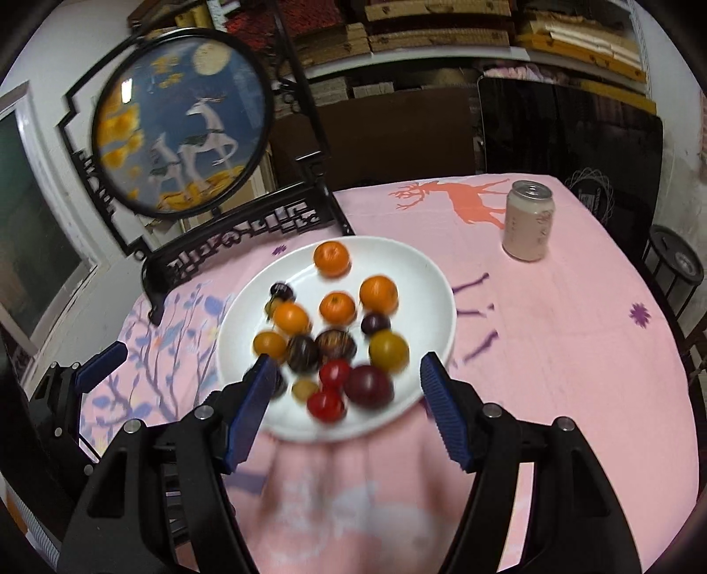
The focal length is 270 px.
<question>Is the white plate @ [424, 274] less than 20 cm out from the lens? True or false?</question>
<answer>false</answer>
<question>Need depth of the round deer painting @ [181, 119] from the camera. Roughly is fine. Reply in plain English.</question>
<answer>The picture puts the round deer painting @ [181, 119] at a depth of 28 cm.</answer>
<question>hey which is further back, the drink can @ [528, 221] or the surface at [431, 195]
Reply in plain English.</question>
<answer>Of the two, the drink can @ [528, 221] and the surface at [431, 195], the farther is the surface at [431, 195].</answer>
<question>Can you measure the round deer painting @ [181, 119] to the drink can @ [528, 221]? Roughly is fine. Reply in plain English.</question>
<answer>The distance from the round deer painting @ [181, 119] to the drink can @ [528, 221] is 48 cm.</answer>
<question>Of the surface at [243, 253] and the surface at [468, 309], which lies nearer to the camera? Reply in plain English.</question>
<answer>When the surface at [243, 253] and the surface at [468, 309] are compared by distance to the camera, the closer is the surface at [468, 309].</answer>
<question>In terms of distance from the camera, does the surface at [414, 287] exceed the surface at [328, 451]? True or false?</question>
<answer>true</answer>
